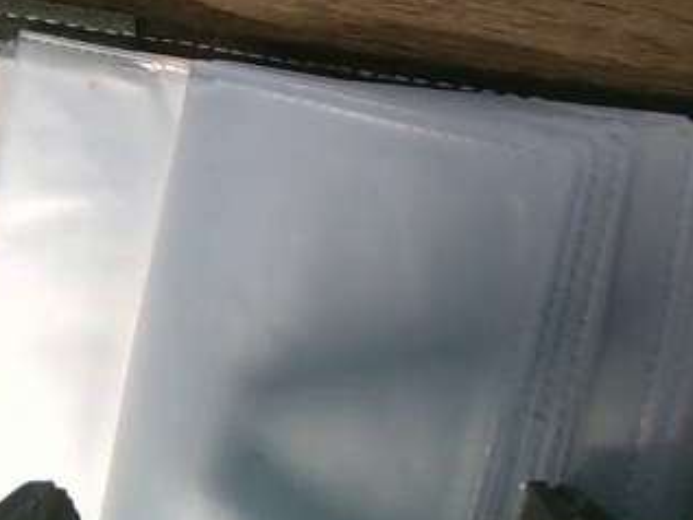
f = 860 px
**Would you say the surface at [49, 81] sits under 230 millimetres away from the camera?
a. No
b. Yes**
b.

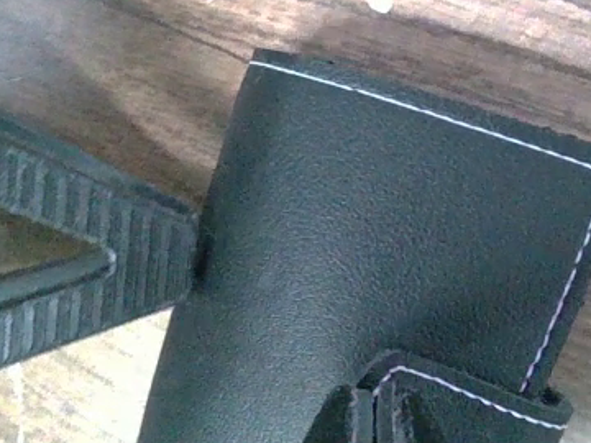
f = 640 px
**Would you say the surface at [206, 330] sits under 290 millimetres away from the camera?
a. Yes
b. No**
a.

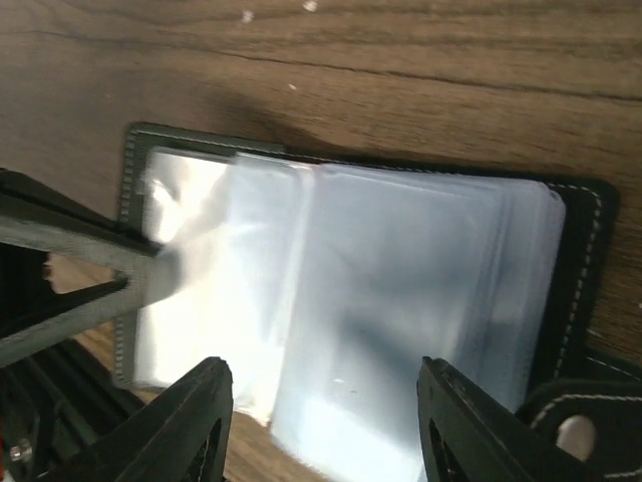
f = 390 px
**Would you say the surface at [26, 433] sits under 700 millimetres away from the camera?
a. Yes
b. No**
a.

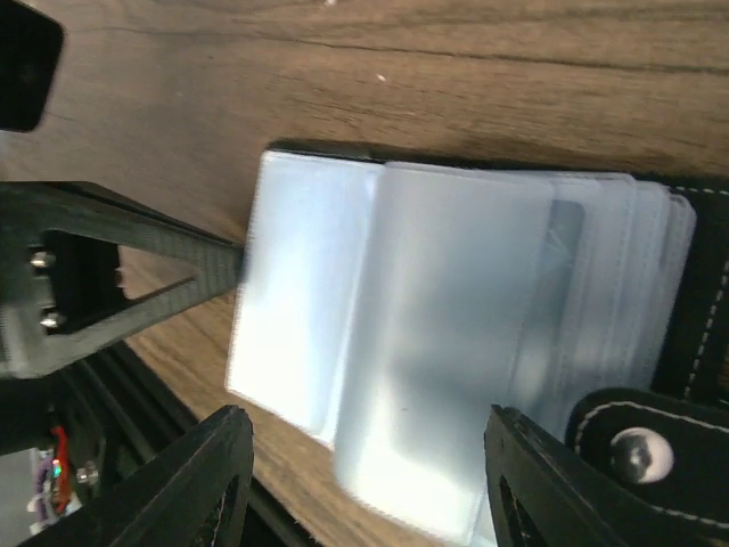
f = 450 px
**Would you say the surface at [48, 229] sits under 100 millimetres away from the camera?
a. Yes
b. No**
b.

